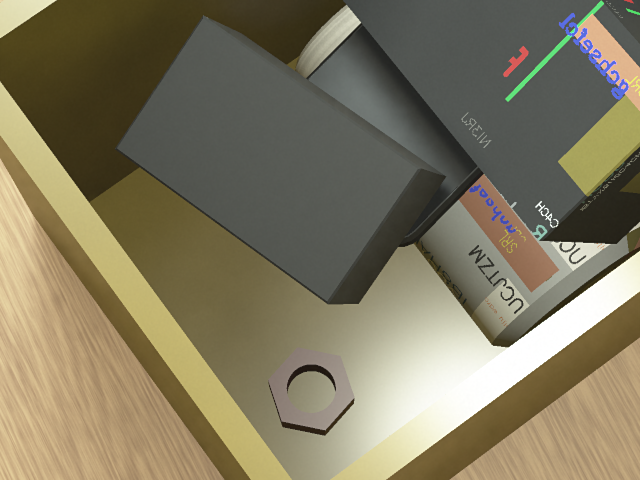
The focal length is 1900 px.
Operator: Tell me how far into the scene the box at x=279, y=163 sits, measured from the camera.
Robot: Roughly 64.7 centimetres.
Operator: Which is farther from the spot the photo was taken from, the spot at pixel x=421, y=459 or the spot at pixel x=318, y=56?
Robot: The spot at pixel x=318, y=56.
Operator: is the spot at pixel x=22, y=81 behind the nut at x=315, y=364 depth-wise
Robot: No.
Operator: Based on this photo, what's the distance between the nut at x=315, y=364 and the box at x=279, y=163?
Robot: Roughly 16.9 centimetres.
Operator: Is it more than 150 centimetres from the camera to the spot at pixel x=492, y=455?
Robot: No.
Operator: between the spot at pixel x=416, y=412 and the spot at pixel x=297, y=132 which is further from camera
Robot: The spot at pixel x=416, y=412.
